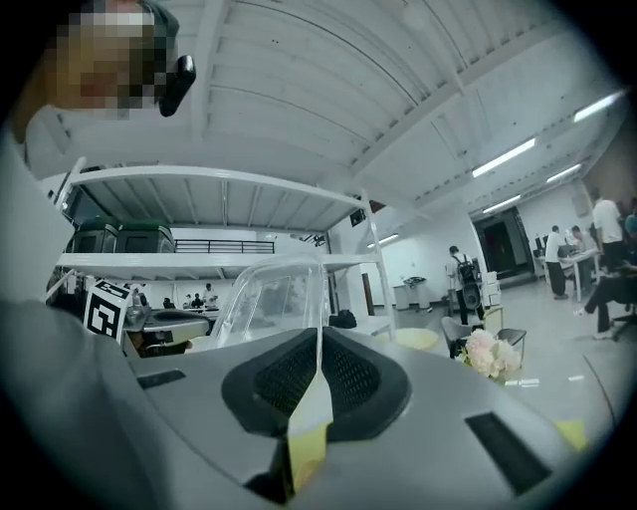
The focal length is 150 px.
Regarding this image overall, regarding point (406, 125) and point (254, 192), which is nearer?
point (254, 192)

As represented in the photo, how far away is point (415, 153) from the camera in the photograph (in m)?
1.736

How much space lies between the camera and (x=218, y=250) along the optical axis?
5.816 meters

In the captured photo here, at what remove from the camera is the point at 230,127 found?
112.6 centimetres

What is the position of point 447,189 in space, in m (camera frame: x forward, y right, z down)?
(2.367, 2.588, -1.335)

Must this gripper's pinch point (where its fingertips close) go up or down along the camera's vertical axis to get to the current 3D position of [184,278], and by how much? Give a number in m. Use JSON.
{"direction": "down", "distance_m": 0.103}

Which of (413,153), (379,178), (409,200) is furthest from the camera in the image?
(409,200)

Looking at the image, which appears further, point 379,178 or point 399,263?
point 399,263

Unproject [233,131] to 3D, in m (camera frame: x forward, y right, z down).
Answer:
(1.180, -0.899, -1.290)

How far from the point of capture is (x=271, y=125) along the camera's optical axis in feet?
4.014

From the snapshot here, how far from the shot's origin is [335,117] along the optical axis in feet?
4.055

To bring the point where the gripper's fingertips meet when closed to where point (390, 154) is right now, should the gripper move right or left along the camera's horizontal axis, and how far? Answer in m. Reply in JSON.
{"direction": "right", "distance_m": 1.012}

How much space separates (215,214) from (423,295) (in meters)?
4.524

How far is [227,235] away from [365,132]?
20.921 feet

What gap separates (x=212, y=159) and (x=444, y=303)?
5327mm

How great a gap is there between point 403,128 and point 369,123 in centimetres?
38.0

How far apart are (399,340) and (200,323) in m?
1.501

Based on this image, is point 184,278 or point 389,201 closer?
point 184,278

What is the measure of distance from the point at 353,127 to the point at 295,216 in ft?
4.206

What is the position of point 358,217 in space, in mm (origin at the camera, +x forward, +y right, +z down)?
(4624, 1244, -1206)

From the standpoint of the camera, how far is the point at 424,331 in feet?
3.984

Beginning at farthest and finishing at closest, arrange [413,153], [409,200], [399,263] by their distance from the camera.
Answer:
1. [399,263]
2. [409,200]
3. [413,153]

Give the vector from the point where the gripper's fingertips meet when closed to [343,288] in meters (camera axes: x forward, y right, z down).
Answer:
(1.289, 0.236, 0.257)

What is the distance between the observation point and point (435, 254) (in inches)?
138.10

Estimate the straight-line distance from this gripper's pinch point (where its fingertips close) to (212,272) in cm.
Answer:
94.6

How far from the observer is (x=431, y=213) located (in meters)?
3.533

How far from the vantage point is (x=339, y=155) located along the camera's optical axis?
178.4 cm
